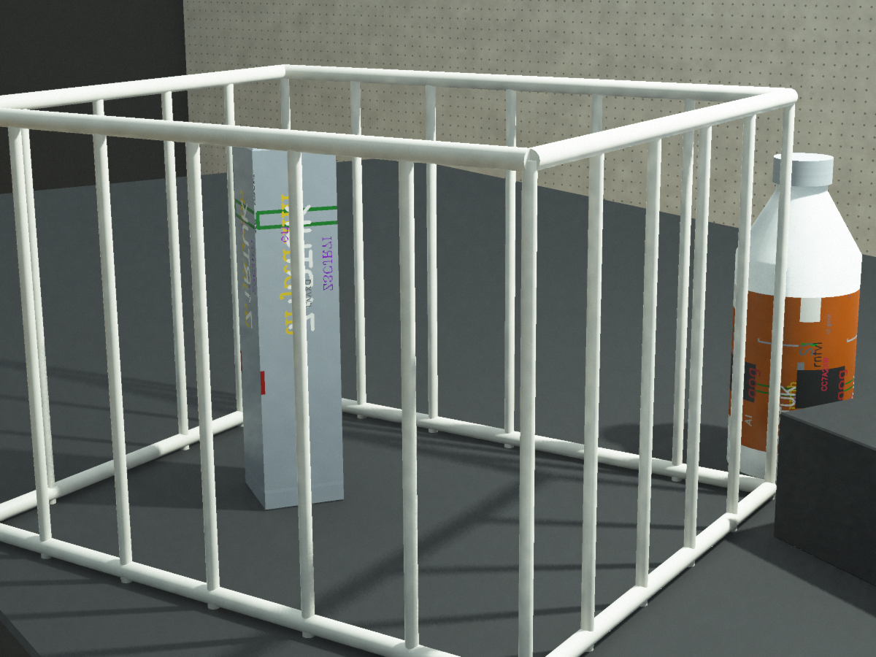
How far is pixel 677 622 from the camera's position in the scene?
2.038 ft

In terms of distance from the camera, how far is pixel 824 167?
0.76m

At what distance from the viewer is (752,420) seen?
784mm

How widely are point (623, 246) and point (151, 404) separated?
0.60m

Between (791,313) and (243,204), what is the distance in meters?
0.28

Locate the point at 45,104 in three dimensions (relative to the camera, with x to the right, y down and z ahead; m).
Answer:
(-0.187, -0.107, 0.718)

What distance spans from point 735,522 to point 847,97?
2.86 m

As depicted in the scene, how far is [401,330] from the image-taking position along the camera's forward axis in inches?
21.65

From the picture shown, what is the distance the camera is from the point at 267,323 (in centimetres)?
72.3

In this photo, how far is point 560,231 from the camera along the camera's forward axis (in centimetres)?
146.2

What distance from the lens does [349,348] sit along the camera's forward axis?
1.04 m

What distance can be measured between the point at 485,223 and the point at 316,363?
0.79 metres

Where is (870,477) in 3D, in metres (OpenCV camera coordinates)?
(0.186, 0.064, 0.647)

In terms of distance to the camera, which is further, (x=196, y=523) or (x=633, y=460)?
(x=633, y=460)

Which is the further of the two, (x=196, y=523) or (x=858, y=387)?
(x=858, y=387)

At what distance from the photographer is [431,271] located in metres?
0.84

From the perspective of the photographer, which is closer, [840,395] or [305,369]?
[305,369]

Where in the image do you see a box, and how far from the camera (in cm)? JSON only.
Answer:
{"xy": [275, 326], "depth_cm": 72.5}
